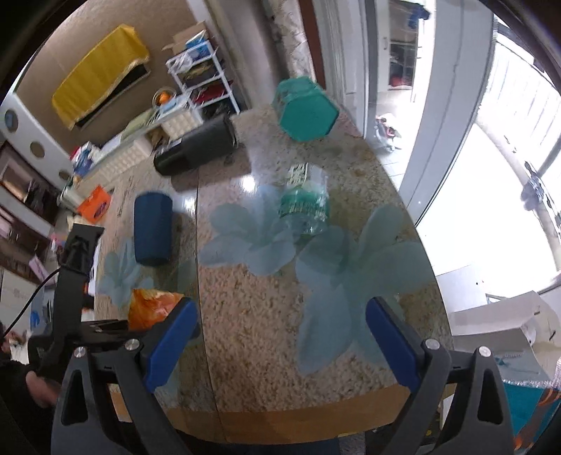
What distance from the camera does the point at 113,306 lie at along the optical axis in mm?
326

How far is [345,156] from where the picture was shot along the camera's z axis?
1.116 feet

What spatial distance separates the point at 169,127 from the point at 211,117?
0.366 m

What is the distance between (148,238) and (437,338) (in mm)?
439

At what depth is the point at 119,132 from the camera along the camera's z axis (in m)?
1.539

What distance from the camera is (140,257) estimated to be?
28.5 centimetres

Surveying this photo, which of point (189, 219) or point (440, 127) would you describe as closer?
point (189, 219)

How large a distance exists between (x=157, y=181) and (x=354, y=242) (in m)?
0.446

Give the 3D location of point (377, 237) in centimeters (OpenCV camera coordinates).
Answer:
(12.8, -0.1, 27.4)

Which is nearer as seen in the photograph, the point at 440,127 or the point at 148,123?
the point at 440,127

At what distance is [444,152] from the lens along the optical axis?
0.464m

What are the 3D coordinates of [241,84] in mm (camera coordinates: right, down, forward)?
(-313, -1182, 1313)

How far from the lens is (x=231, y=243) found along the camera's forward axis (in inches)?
12.54

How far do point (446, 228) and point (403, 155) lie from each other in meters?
0.700

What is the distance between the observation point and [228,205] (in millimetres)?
350

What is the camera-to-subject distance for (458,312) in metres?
0.355

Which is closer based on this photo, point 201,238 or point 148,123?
point 201,238

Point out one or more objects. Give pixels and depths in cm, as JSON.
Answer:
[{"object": "granite table", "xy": [256, 315], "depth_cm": 26.7}, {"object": "black cylinder", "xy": [196, 145], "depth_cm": 35.1}, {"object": "green label", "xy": [305, 203], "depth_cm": 24.6}, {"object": "orange cup", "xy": [152, 308], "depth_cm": 17.1}, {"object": "blue cup", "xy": [152, 228], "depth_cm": 30.1}, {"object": "teal hexagonal box", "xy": [305, 109], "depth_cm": 30.8}]
